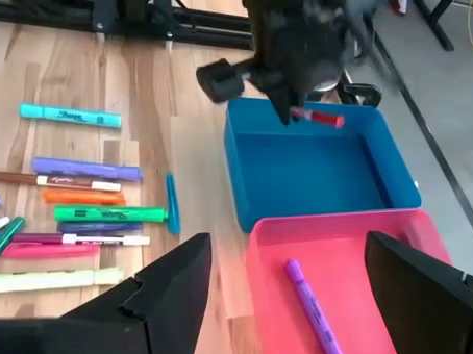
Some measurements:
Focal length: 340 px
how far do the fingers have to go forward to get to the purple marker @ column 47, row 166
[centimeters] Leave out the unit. 28.1
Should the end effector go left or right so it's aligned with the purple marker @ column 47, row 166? left
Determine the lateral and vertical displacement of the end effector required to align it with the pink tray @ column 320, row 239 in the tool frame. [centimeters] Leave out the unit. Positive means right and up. [7.0, -17.4]
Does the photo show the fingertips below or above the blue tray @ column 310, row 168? below
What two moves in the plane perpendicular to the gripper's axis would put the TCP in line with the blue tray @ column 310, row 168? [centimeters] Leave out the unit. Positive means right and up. [6.6, -10.2]
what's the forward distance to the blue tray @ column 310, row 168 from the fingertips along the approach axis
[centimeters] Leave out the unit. 40.8
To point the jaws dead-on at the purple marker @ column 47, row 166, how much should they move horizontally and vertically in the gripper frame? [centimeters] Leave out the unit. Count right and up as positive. [-26.3, -6.0]
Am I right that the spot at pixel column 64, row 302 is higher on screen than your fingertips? no
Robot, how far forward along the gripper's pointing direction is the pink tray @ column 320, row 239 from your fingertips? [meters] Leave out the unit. 0.311
